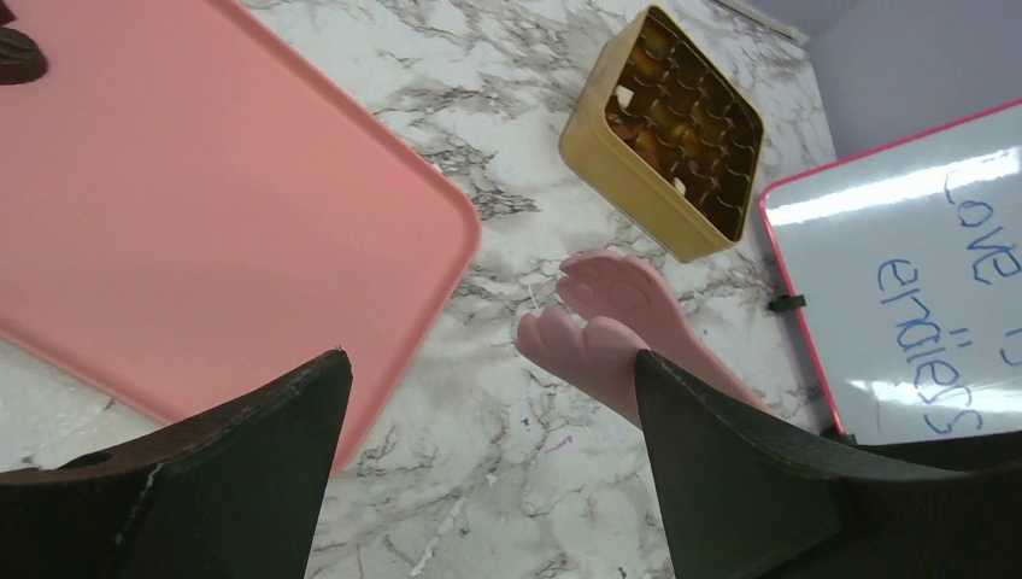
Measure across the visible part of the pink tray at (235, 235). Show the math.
True span: about 22.6 cm
Edges: (102, 388), (283, 45)
Span in the image = sqrt((283 - 102)^2 + (388 - 45)^2) = 388 px
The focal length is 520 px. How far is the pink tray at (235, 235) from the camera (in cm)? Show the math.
Distance from the camera = focal length * true span / span in the image = 520 * 22.6 / 388 = 30.3 cm
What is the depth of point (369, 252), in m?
0.338
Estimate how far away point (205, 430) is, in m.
0.088
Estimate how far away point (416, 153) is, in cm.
36.1
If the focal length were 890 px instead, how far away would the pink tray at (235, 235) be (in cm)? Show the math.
Distance from the camera = focal length * true span / span in the image = 890 * 22.6 / 388 = 51.8 cm
